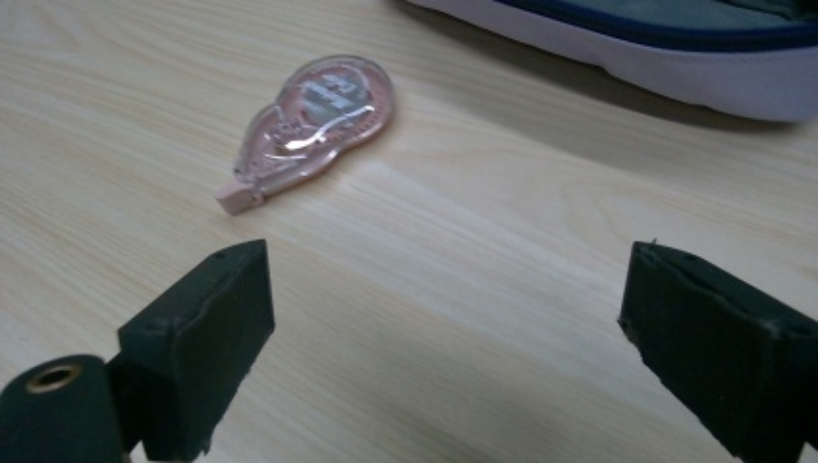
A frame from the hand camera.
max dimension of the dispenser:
8.2 centimetres
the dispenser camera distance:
18.5 centimetres
